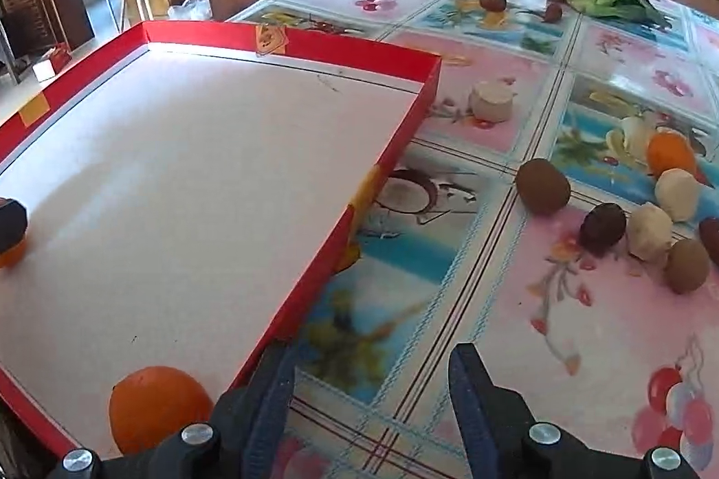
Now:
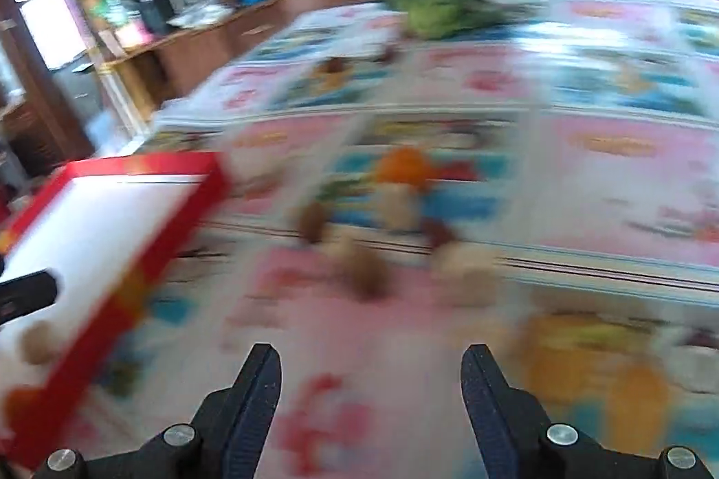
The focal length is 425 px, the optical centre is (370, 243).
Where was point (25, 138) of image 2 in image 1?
[22, 14]
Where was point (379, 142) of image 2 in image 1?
[601, 110]
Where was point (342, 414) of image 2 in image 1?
[689, 411]
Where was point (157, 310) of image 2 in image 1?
[371, 248]
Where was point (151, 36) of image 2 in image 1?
out of view
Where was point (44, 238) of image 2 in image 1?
[98, 107]
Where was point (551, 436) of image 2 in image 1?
on the gripper
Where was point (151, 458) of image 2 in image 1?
on the gripper
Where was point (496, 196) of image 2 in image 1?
out of view
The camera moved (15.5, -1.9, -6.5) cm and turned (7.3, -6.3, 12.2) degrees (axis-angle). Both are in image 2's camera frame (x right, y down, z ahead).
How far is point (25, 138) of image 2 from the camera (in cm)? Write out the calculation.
In image 1: (22, 14)
Lens distortion: too large to triangulate
Estimated depth ≈ 306.5 cm
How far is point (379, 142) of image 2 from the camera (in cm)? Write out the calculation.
In image 1: (601, 110)
Lens distortion: too large to triangulate
Estimated depth ≈ 30.1 cm
